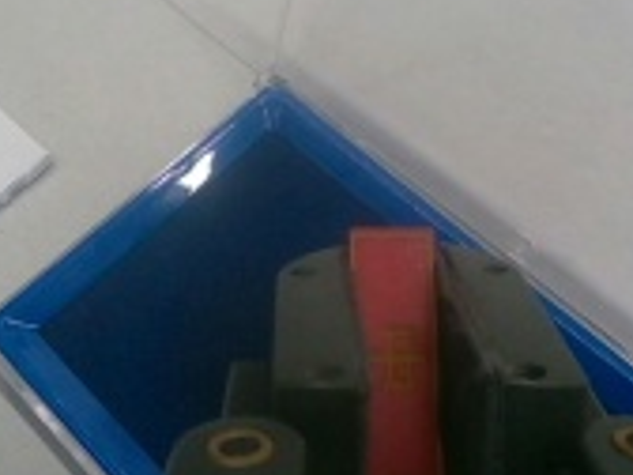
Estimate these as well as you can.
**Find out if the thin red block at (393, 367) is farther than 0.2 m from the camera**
No.

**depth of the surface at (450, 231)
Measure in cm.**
Roughly 16.6 cm.

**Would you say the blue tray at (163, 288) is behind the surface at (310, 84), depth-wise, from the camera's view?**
No.

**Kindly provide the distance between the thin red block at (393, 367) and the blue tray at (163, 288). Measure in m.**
Roughly 0.079 m.

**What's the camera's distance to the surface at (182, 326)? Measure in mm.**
Roughly 161 mm.

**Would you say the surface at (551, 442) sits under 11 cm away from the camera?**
Yes.

